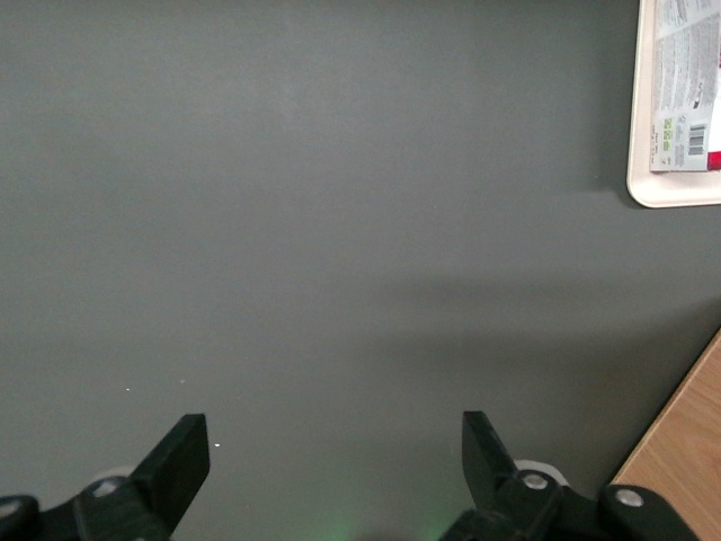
distance from the surface at <232, 50> to the surface at <377, 240> - 11.0 in
the surface at <377, 240> distance from viewpoint - 21.5 in
the surface at <242, 282> range from camera - 22.4 in
which farther the surface at <322, 408> vs the surface at <181, 54> - the surface at <322, 408>
the surface at <159, 241> distance from the surface at <126, 160> - 4.2 in
the surface at <232, 50> depth - 19.8 in
